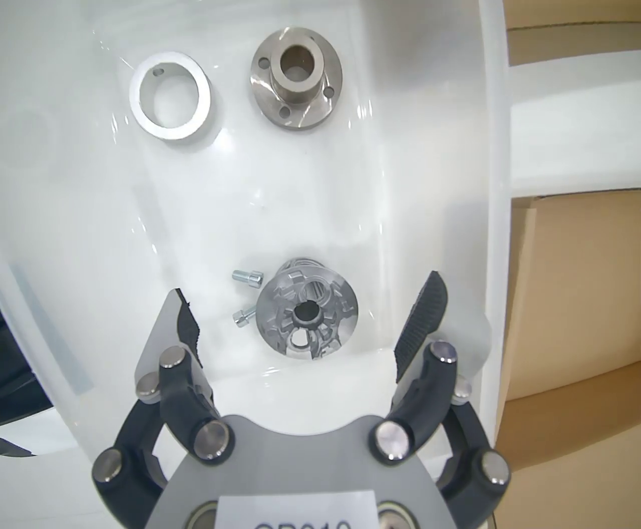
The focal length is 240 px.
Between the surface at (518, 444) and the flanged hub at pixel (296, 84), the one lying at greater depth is the surface at (518, 444).
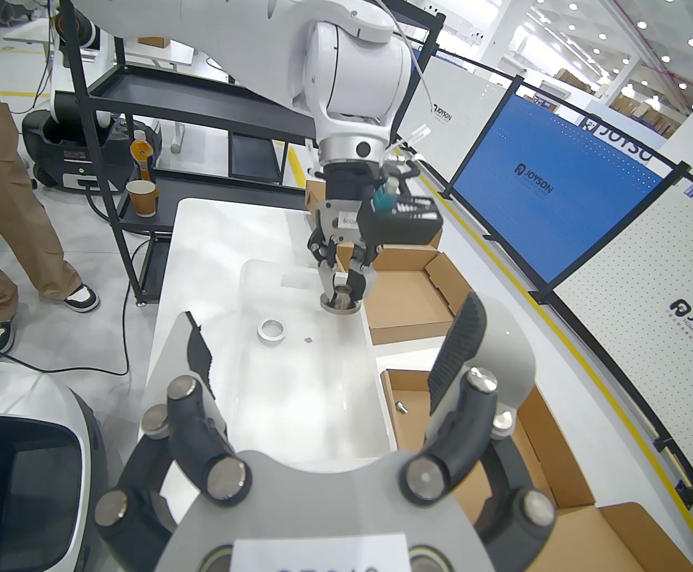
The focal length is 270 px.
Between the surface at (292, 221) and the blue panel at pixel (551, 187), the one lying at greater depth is the blue panel at pixel (551, 187).
